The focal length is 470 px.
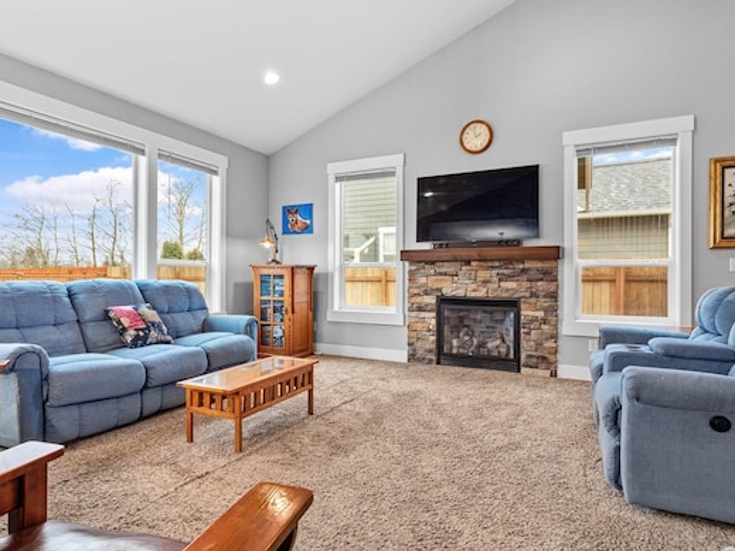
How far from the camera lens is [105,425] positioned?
9.14ft

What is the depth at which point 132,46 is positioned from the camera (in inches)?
145

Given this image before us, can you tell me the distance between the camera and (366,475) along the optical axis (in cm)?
221

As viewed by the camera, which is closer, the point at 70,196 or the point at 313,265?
the point at 70,196

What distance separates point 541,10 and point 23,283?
4.99 meters

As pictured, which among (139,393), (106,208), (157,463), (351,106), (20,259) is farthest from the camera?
(351,106)

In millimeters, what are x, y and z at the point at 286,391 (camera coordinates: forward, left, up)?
(2983, 514, -742)

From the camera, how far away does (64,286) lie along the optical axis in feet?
11.4

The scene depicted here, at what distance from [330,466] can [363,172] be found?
3771mm

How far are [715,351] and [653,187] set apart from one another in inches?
86.4

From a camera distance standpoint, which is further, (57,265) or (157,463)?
(57,265)

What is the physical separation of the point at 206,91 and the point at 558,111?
3378mm

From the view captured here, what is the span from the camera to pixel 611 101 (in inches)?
168

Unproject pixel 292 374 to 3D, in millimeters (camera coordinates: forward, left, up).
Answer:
(2986, 478, -634)

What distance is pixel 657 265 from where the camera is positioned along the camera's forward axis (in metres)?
4.16

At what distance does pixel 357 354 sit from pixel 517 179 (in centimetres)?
261

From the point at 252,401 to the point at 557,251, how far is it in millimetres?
3067

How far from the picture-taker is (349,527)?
69.0 inches

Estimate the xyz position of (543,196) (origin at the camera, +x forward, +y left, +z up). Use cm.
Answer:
(451, -170, 76)

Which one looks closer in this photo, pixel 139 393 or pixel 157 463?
pixel 157 463

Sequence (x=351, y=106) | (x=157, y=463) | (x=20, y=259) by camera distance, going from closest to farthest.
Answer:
(x=157, y=463) → (x=20, y=259) → (x=351, y=106)

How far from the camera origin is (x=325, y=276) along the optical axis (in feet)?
18.6

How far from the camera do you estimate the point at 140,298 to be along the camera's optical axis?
3.92m
